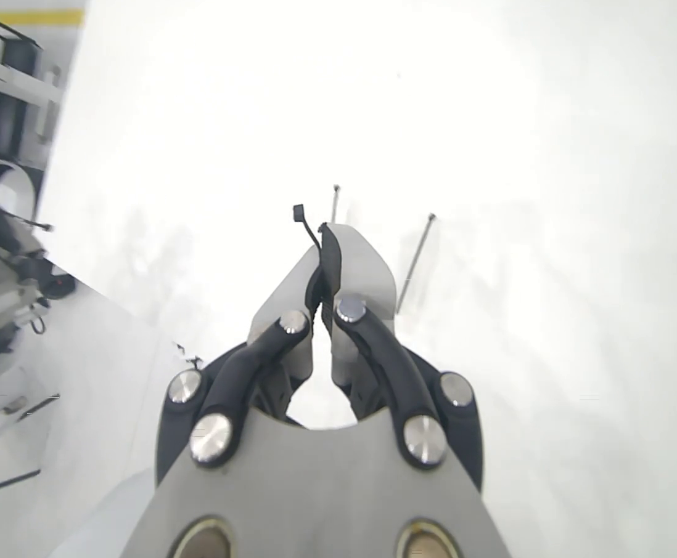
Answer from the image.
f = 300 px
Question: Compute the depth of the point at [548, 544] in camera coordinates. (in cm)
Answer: Roughly 23.8 cm from the viewpoint.

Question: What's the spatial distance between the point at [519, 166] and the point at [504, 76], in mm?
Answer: ~76 mm

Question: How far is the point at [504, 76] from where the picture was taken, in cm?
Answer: 21.7 cm, roughly.

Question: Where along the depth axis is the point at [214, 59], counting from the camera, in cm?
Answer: 31.3 cm or so.

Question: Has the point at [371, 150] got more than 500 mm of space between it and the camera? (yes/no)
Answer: no

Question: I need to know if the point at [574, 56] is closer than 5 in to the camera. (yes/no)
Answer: no

